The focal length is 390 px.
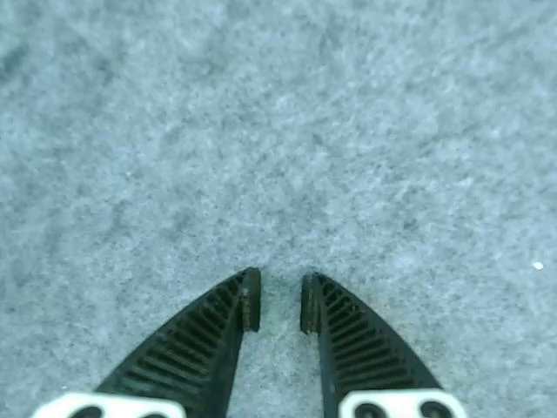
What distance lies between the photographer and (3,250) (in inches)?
4.90

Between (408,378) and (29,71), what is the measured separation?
0.12 m

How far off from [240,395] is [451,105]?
4.55 inches

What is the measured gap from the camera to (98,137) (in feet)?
0.36

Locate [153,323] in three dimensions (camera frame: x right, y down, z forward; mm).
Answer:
(-44, 37, 129)

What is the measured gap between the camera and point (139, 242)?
119 millimetres

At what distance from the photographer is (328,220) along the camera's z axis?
11.4 cm

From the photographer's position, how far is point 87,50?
103 mm

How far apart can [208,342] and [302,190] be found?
4.7 cm

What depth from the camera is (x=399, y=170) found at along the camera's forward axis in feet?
0.35

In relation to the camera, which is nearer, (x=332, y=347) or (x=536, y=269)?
(x=332, y=347)

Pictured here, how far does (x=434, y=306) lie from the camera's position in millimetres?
121

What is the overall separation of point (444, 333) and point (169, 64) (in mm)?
113

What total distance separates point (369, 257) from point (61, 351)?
11.1cm

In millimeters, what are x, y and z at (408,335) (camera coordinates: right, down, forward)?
(38, 40, 125)

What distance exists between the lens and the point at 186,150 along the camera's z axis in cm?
10.8

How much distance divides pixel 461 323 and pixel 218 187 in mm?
85

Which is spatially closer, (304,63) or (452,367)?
(304,63)

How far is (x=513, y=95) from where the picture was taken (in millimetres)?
100

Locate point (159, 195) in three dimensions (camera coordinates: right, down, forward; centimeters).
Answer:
(-3.7, -0.4, 11.3)
